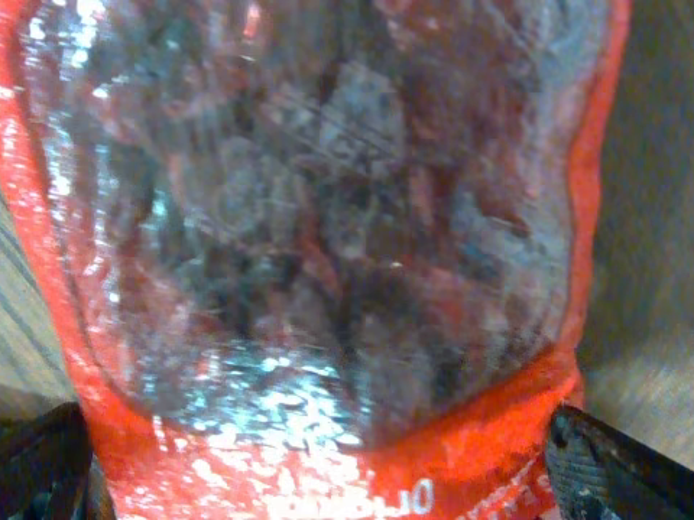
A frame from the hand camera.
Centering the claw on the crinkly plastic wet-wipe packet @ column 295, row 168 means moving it 0.3 centimeters to the left and 5.2 centimeters up.
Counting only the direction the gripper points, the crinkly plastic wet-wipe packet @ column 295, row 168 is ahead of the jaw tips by 0.5 centimeters.
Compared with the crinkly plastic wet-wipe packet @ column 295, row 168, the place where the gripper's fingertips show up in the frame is lower.
